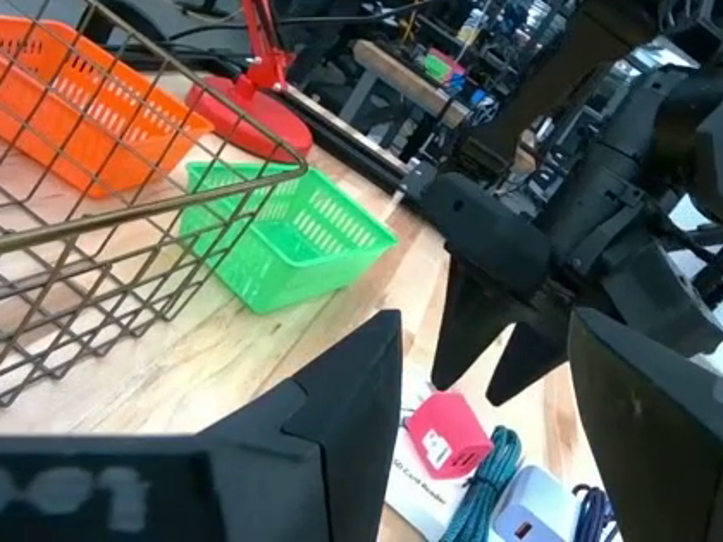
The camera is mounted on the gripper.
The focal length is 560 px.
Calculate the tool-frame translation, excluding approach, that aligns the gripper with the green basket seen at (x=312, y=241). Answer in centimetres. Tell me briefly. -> Shift 12.8 cm to the left and 12.0 cm down.
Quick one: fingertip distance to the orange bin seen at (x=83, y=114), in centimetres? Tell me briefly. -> Close to 33.4 cm.
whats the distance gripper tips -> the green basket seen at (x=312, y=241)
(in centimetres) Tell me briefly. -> It's 41.5 cm.
